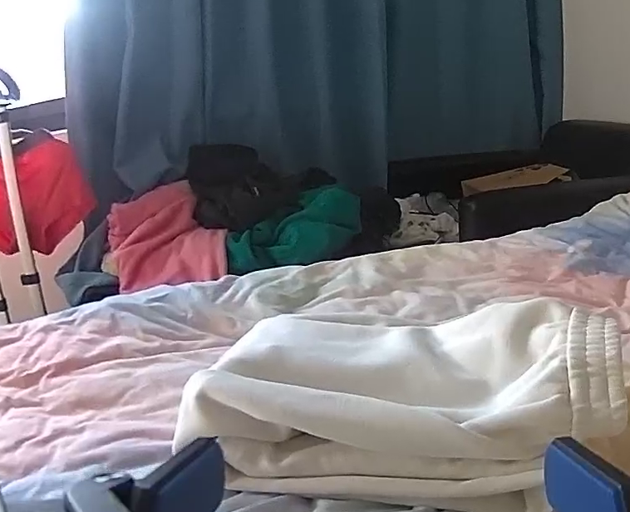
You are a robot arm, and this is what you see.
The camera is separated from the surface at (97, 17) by one hundred sixty centimetres.
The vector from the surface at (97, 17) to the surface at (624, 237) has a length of one hundred forty-seven centimetres.
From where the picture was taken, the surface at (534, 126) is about two hundred two centimetres away.
